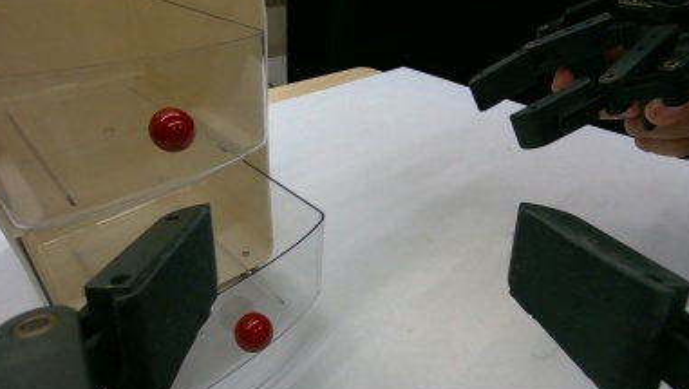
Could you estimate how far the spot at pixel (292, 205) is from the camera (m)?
0.225 m.
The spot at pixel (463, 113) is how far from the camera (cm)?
56.0 cm.
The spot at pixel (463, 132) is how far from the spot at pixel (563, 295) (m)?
0.448 m.
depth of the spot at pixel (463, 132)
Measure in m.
0.505 m.
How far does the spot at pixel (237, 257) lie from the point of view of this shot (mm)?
267 mm.
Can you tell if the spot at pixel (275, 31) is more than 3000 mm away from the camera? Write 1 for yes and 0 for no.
0
